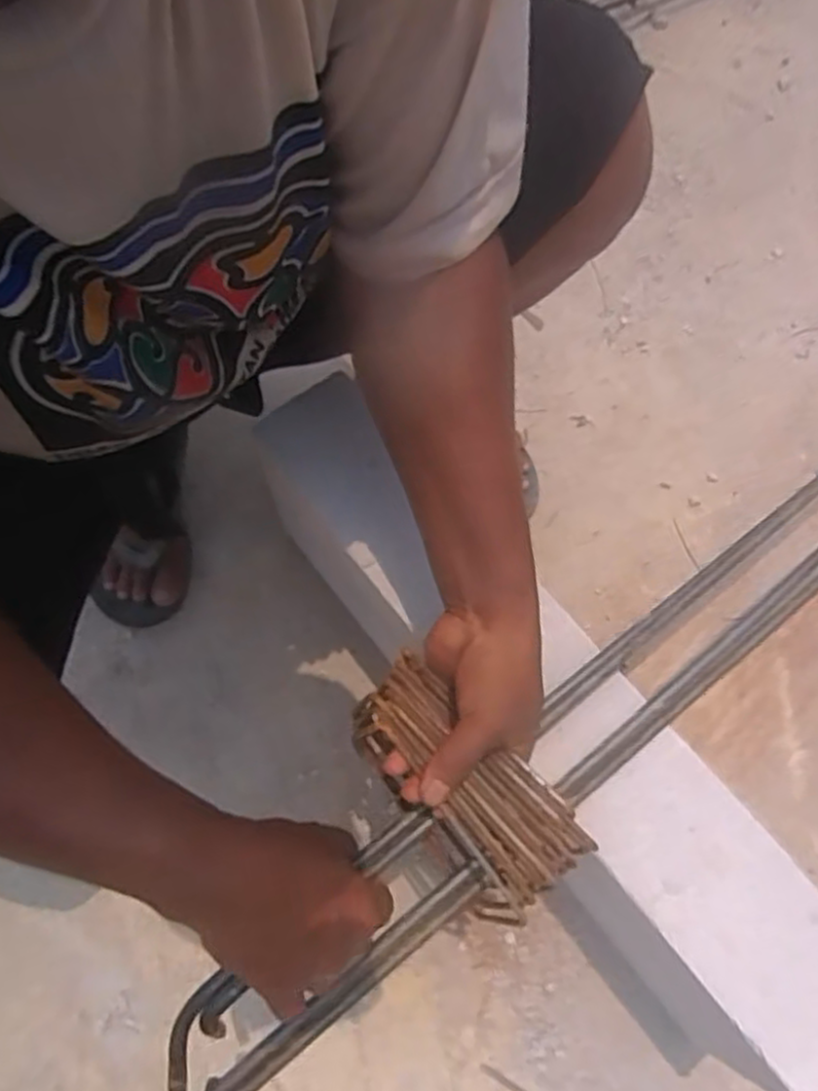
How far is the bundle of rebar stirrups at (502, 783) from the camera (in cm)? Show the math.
Endpoints: (367, 695), (549, 887)
Actual span ≈ 17.2 cm
Span in the image = √((549 - 367)² + (887 - 695)²) = 265 px
Focal length ≈ 720 px
Distance from the camera = focal length · actual span / span in the image = 720 · 17.2 / 265 = 46.7 cm
